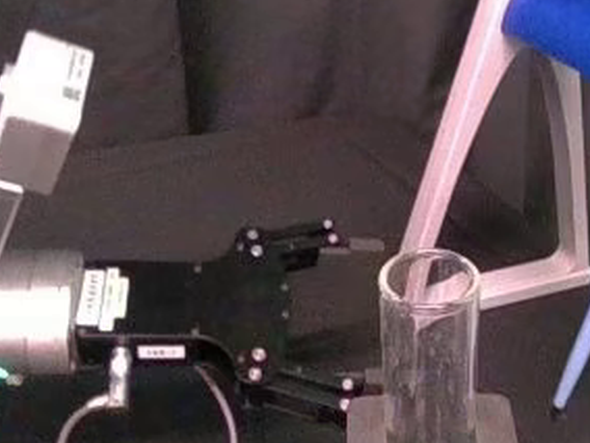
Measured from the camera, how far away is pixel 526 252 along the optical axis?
0.643m

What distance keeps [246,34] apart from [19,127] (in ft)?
1.780

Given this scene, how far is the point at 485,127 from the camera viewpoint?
0.915m

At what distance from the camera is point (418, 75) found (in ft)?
2.824

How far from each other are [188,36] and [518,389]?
0.456 metres

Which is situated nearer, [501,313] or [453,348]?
[453,348]

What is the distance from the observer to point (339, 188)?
0.731 metres

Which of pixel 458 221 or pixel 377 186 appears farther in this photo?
pixel 377 186

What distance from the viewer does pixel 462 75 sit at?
0.499 meters

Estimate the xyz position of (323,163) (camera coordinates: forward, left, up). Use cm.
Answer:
(77.4, -2.8, 5.6)

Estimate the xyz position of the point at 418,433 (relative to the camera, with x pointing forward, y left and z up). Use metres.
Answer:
(0.140, -0.021, -0.036)

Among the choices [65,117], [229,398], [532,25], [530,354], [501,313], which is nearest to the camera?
[65,117]

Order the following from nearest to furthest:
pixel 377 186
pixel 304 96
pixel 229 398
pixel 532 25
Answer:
pixel 532 25 → pixel 229 398 → pixel 377 186 → pixel 304 96

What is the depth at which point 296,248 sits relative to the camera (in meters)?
0.426

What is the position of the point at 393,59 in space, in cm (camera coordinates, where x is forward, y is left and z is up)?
(84.9, -10.5, 17.1)

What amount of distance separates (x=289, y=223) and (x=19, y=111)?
41.9cm

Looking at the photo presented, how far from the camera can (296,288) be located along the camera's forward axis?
0.602 m

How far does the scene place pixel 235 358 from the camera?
376mm

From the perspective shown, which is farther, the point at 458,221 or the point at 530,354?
the point at 458,221

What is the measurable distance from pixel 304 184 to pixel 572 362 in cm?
38.4

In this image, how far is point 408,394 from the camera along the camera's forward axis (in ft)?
0.453

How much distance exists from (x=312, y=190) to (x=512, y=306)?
0.220 meters

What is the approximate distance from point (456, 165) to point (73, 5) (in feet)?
1.281
